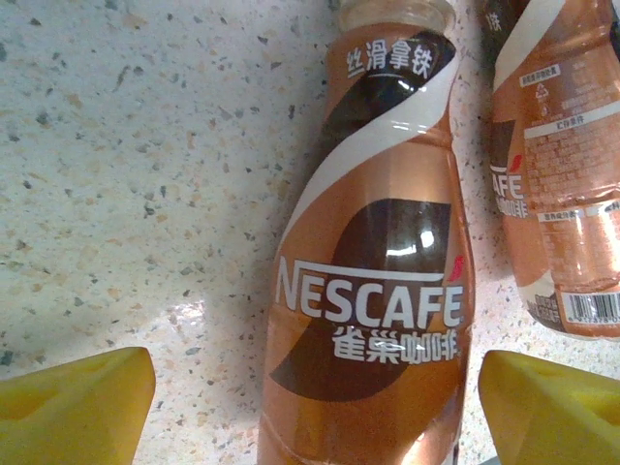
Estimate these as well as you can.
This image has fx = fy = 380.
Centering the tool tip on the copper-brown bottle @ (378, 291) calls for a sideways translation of 1.4 centimetres right.
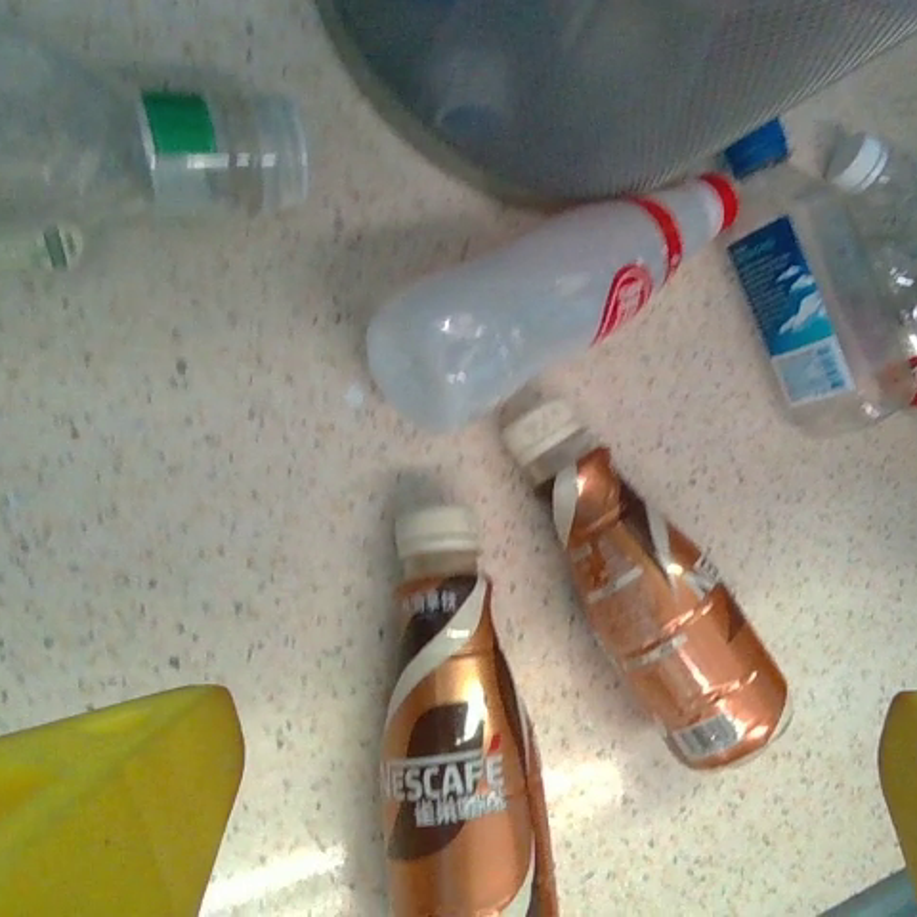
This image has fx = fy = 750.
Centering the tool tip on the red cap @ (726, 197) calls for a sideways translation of 8.0 centimetres right.
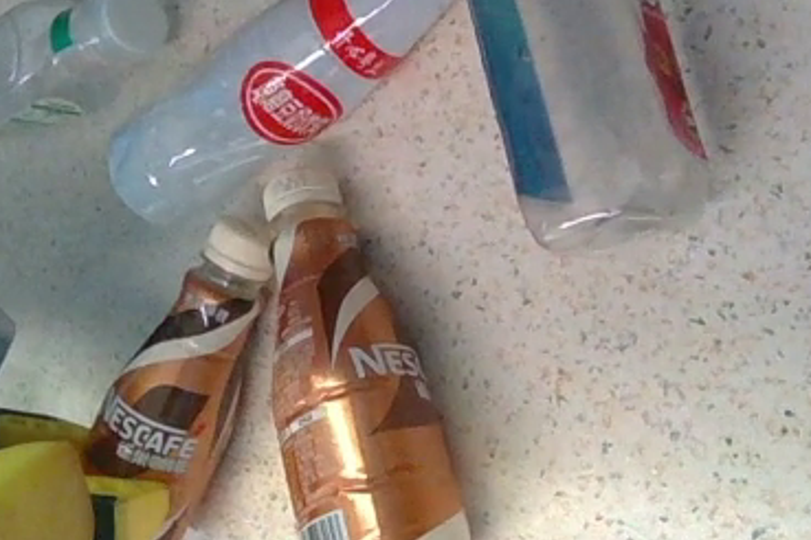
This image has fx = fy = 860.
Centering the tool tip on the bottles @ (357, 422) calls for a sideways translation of 3.3 centimetres left.
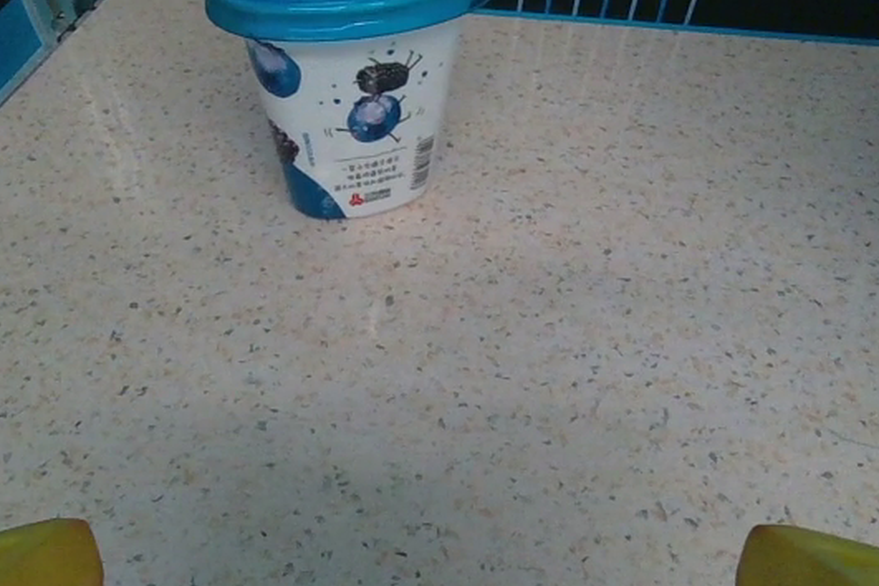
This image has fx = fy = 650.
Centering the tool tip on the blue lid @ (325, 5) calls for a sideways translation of 2.9 centimetres left.
